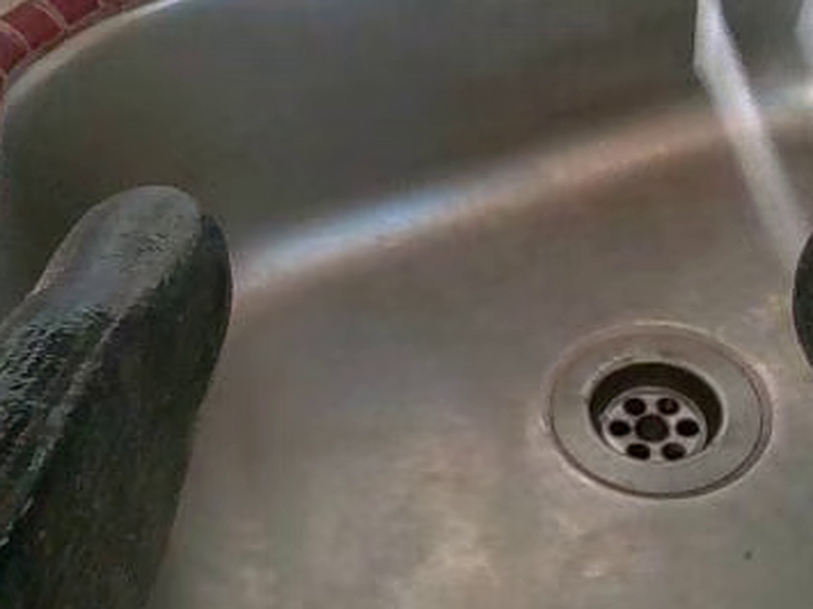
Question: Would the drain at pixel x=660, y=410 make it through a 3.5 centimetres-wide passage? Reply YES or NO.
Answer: NO

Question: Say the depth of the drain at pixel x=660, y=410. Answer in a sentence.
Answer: From where the picture was taken, the drain at pixel x=660, y=410 is about 37.1 centimetres away.

